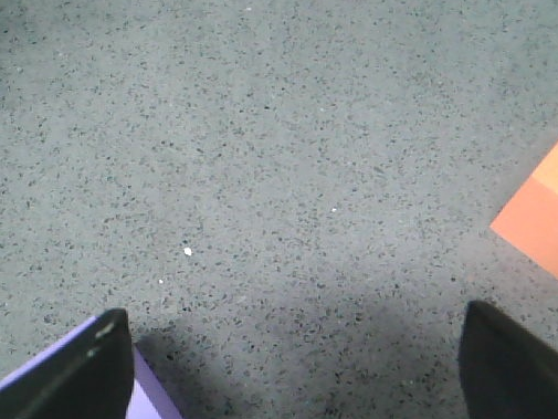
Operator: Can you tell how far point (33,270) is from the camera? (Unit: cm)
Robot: 29.5cm
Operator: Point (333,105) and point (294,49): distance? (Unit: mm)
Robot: 50mm
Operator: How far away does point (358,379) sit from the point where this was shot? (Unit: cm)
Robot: 26.9cm
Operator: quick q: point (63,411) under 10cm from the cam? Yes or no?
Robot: yes
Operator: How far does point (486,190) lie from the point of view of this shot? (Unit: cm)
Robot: 30.9cm
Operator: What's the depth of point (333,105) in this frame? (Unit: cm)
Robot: 33.4cm
